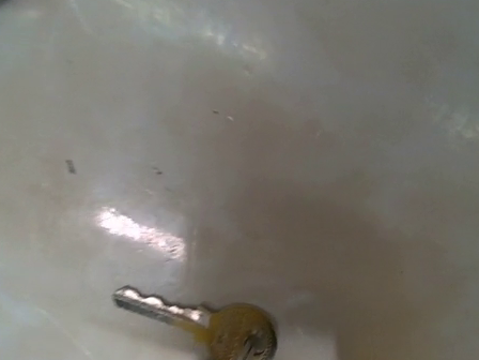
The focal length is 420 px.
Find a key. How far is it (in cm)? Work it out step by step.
Position in the image: (227, 328)
Endpoints: (115, 302), (276, 349)
Span in pixels = √((276 − 115)² + (349 − 302)²) = 168 px
Physical span ≈ 4.0 cm
Depth = focal length × physical span / span in pixels = 420 × 4.0 / 168 = 10.0 cm
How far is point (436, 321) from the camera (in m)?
0.090
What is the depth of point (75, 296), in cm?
10.3
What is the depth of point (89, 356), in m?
0.109
